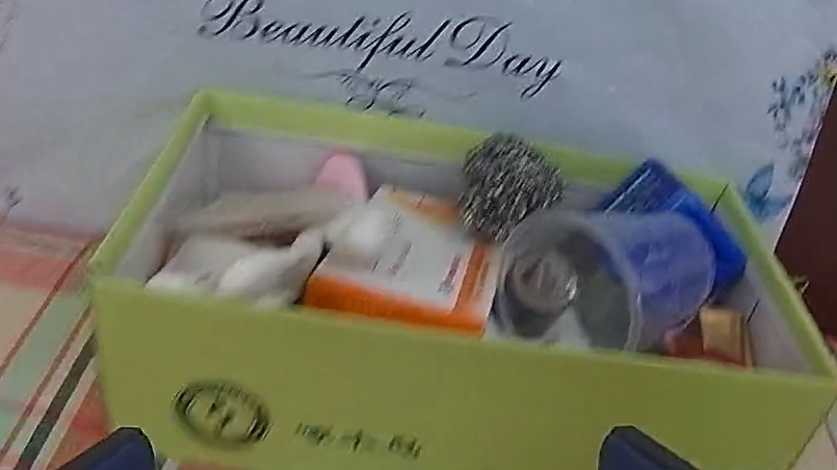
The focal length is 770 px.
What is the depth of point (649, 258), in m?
0.306
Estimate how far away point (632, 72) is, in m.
0.357
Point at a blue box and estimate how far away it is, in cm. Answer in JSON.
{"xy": [673, 200], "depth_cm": 32.9}
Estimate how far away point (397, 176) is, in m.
0.387
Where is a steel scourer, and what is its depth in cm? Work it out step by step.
Position in the image: (508, 184)
Edges: (459, 214), (545, 154)
Size in the image = sqrt((545 - 459)^2 + (214 - 154)^2) = 105 px
Actual size: about 4.7 cm
Depth = focal length * actual size / size in the image = 770 * 4.7 / 105 = 34.5 cm
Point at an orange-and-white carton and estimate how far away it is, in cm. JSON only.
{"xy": [402, 262], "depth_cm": 30.2}
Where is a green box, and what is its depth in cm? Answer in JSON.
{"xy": [449, 397], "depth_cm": 25.9}
